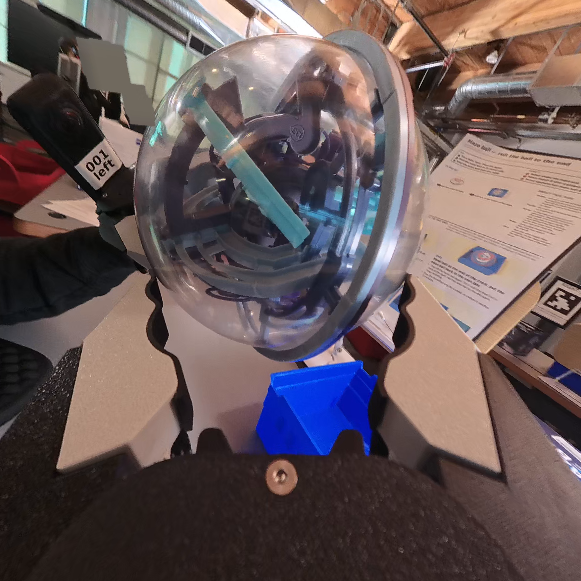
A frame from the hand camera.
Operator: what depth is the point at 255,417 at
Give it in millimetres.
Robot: 417
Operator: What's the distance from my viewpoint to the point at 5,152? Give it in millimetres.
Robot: 989
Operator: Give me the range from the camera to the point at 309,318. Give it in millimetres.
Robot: 106
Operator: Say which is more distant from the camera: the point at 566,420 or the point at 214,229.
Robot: point at 566,420
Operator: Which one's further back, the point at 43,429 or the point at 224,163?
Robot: point at 224,163
